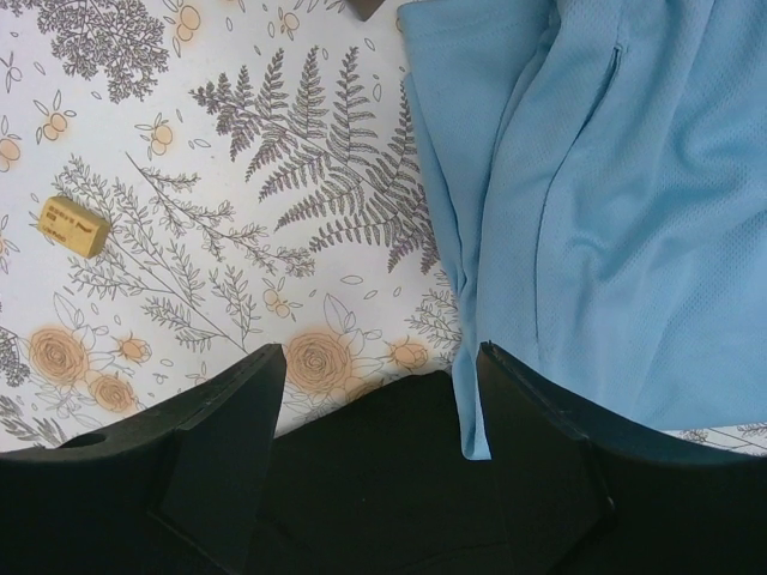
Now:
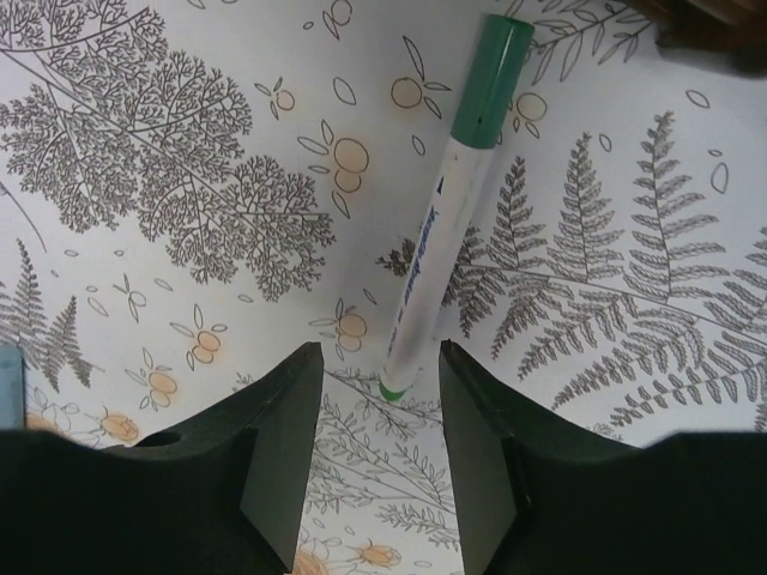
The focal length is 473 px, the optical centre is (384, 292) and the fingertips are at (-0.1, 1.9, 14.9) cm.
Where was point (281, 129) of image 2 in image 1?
out of view
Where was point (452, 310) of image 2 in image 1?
[227, 139]
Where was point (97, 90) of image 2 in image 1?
out of view
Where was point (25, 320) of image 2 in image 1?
out of view
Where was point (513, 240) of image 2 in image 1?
[270, 99]
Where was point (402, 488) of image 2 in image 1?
[166, 282]
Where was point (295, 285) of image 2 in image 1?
[133, 94]
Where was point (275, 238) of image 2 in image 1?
[129, 57]
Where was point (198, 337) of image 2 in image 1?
[51, 116]
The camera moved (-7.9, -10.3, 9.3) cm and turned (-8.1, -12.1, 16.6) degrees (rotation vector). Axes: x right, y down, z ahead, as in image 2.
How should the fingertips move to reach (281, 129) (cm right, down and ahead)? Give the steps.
Match in image 1: out of view, so can't triangulate
Depth by eye ≈ 14.1 cm
Right of the camera = (x - centre x) · depth / focal length = (281 - 384) · 14.1 / 473 = -3.1 cm
Down from the camera = (y - centre y) · depth / focal length = (129 - 292) · 14.1 / 473 = -4.9 cm
Offset = (right, down, depth) - fingertips = (-3.1, -4.9, 14.1) - (-0.1, 1.9, 14.9) = (-3.0, -6.8, -0.8) cm
Between the fingers? no
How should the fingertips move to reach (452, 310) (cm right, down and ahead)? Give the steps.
Match in image 1: (227, 139)
Lens distortion: small
With the camera's turn undone = (227, 139) rotated by (8.1, 12.1, -16.6) degrees = (280, 111)
Shift in y = 111 - 310 = -199 px
Pixels from centre = 111 - 292 = -181 px
Depth = (focal length · move down - pixels from centre · move ahead) / shift = (473 · (-10.3) - (-181) · 9.3) / (-199) = (-4871.9 - (-1683.3)) / (-199) = -3188.6 / (-199) = 16.0 cm
Right of the camera = (x - centre x) · depth / focal length = (452 - 384) · 16.0 / 473 = 2.3 cm
Down from the camera = (y - centre y) · depth / focal length = (310 - 292) · 16.0 / 473 = 0.6 cm
Offset = (right, down, depth) - fingertips = (2.3, 0.6, 16.0) - (-0.1, 1.9, 14.9) = (2.4, -1.3, 1.1) cm
Between the fingers? no
